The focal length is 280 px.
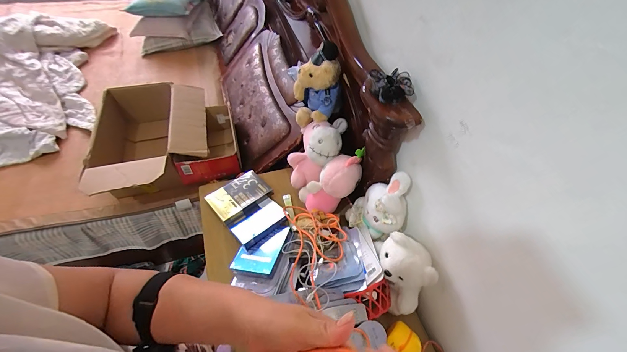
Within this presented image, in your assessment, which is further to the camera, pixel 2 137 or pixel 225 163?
pixel 2 137

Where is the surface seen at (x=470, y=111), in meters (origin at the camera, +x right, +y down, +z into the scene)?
(0.268, -0.111, 0.477)

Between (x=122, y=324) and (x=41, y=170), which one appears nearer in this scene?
(x=122, y=324)

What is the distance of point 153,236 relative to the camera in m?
1.076

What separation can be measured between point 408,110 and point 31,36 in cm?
192.8

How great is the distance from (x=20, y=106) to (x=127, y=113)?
46.9cm

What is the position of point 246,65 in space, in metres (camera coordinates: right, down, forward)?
(-0.309, -0.509, 1.283)

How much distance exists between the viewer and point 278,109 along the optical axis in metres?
1.029

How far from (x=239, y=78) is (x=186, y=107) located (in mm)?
303

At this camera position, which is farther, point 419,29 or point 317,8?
point 317,8

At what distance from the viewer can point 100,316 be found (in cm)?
30.1

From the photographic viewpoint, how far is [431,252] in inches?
24.73

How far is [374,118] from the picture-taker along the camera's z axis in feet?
1.976

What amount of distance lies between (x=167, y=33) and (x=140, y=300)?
5.588 feet

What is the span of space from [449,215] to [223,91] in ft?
3.825

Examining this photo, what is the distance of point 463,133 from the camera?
0.498 metres

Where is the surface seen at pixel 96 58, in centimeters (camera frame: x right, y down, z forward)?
(-118.7, -64.2, 152.0)

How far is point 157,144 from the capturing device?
3.835 ft

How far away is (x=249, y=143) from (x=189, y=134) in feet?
0.679

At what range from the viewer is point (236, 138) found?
45.31 inches

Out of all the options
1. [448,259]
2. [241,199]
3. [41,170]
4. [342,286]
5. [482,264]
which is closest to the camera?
[482,264]

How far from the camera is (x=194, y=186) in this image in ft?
3.280

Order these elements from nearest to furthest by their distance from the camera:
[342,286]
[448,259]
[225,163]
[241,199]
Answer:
[448,259] < [342,286] < [241,199] < [225,163]
